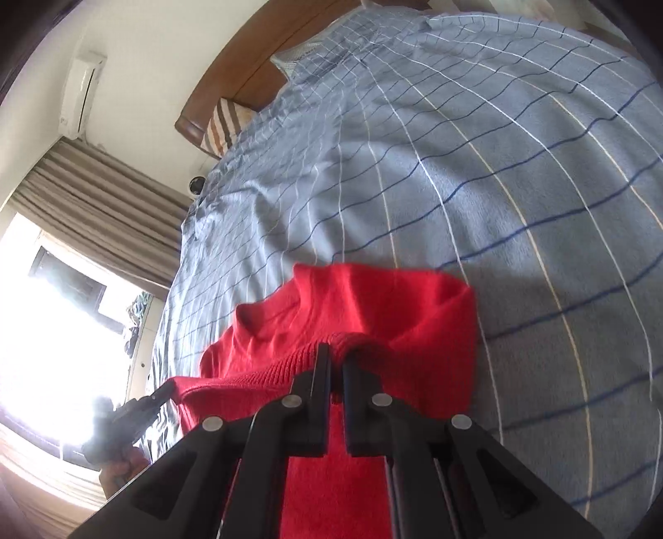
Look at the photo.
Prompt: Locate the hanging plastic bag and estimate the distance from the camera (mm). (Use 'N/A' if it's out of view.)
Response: N/A

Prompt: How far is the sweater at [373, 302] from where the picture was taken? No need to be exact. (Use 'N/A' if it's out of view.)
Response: 169 millimeters

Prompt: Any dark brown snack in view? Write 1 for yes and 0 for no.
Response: 0

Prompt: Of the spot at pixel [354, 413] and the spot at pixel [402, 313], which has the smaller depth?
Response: The spot at pixel [354, 413]

